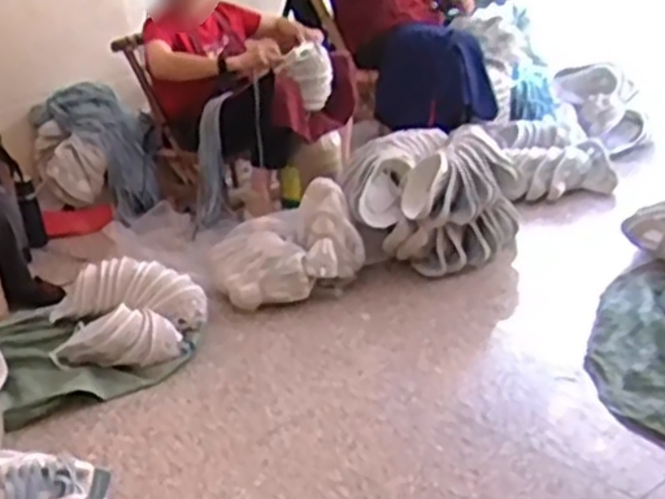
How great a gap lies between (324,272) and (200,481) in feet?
2.314

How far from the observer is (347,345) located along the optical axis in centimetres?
185.4

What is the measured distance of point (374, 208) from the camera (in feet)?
7.094

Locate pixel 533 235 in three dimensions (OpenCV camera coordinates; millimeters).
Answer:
(540, -34, 2371)

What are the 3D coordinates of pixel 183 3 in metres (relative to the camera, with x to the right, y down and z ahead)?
(-0.417, -0.685, 2.357)

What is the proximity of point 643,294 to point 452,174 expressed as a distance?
52.7 cm

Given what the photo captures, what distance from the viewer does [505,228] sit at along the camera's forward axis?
7.448 feet

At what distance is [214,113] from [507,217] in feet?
2.885

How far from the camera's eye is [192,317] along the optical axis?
6.215ft

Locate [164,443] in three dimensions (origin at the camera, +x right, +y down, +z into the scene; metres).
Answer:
(-0.320, 0.371, 1.565)

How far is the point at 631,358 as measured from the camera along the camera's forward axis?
1730 mm

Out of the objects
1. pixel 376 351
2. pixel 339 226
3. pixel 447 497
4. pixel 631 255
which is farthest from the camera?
pixel 631 255

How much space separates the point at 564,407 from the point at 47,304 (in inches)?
51.01

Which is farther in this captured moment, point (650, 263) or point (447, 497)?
point (650, 263)

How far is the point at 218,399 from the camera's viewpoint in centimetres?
169.9

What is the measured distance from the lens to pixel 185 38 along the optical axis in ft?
8.043

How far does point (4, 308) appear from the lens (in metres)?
1.978

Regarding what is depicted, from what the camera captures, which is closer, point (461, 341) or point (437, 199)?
point (461, 341)

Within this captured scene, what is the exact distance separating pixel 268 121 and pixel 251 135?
0.084 meters

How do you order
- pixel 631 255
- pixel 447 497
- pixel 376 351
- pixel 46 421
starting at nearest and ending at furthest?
1. pixel 447 497
2. pixel 46 421
3. pixel 376 351
4. pixel 631 255

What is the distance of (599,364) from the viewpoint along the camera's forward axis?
1728 mm

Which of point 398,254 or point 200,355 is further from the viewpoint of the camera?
point 398,254

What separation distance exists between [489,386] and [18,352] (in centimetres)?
103.0
